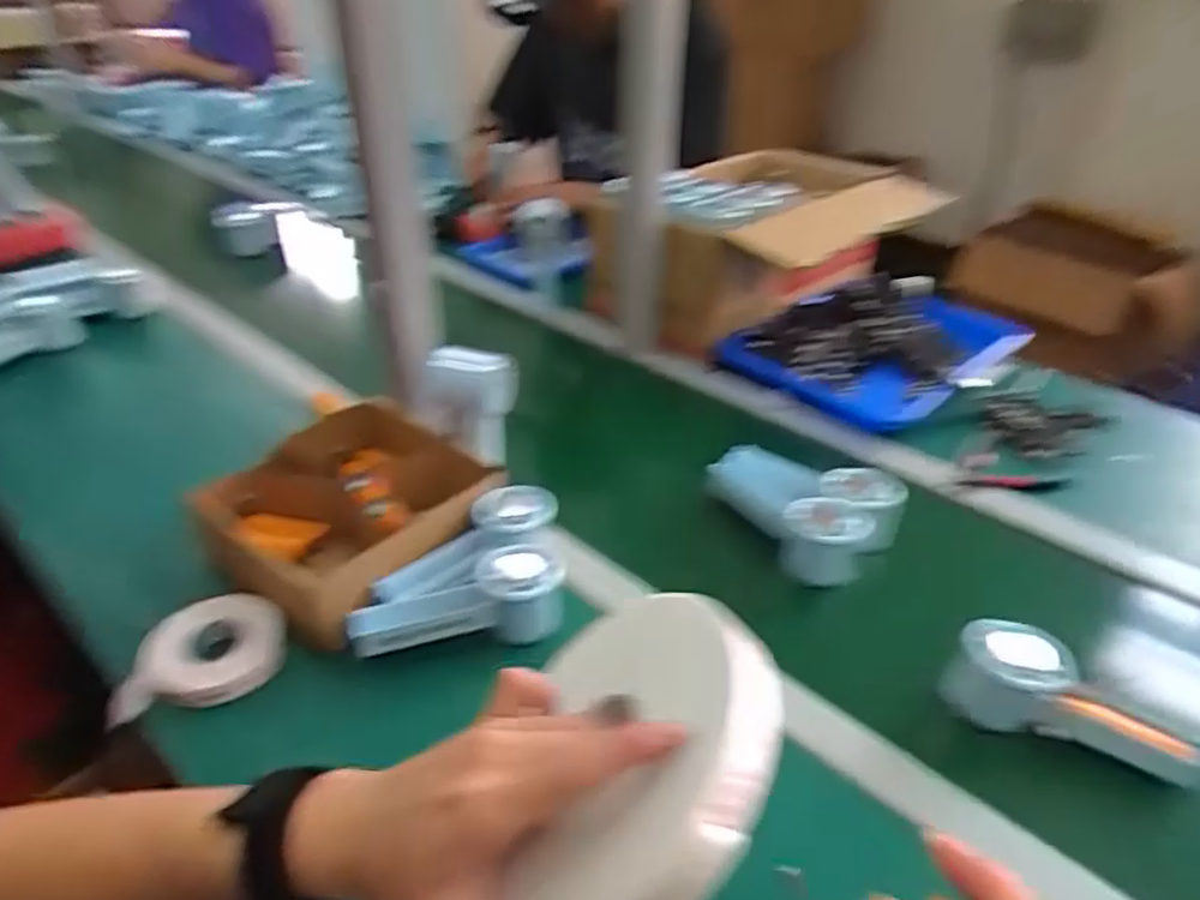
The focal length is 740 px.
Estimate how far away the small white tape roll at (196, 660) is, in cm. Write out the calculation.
Edge pixels: (113, 690), (285, 652)
Real size ≈ 13.3 cm
Size in the image = √((285 − 113)² + (690 − 652)²) = 176 px
Depth = focal length × real size / size in the image = 740 × 13.3 / 176 = 55.9 cm
